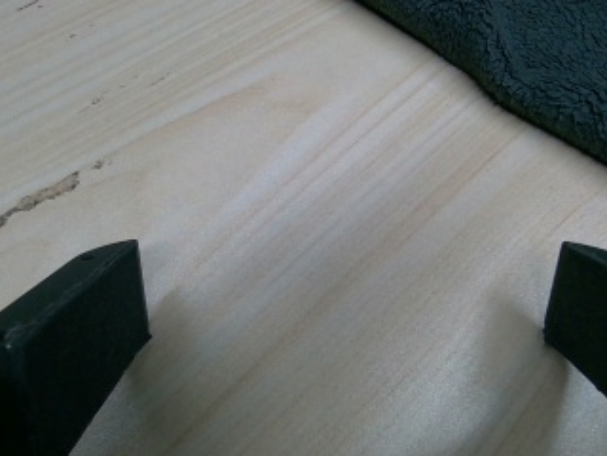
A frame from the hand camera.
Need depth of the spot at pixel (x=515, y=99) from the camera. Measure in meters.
around 0.124 meters
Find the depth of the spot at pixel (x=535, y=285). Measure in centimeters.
around 10.1 centimeters
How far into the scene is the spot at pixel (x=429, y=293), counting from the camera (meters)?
around 0.101 meters
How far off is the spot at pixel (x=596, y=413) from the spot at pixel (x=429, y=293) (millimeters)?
around 43 millimeters
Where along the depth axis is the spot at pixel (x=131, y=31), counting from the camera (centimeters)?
around 14.5 centimeters
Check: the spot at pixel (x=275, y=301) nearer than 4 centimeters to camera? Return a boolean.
false
